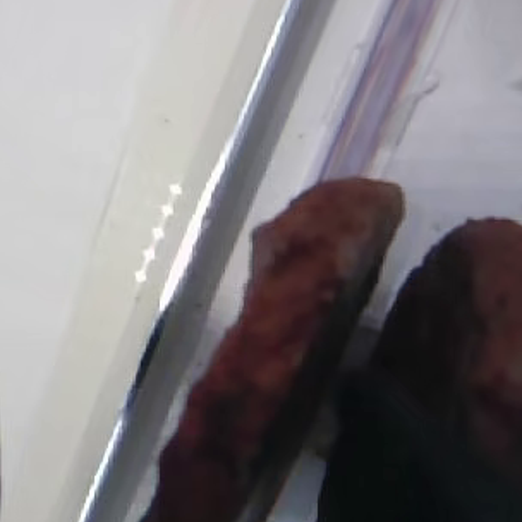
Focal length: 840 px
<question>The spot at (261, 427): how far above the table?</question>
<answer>89 mm</answer>
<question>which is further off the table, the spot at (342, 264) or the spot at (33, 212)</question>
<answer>the spot at (342, 264)</answer>
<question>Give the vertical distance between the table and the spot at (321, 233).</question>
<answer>76 mm</answer>
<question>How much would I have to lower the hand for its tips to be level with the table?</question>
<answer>84 mm</answer>
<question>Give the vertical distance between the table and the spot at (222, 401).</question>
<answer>89 mm</answer>
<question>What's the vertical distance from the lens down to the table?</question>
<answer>204 mm</answer>
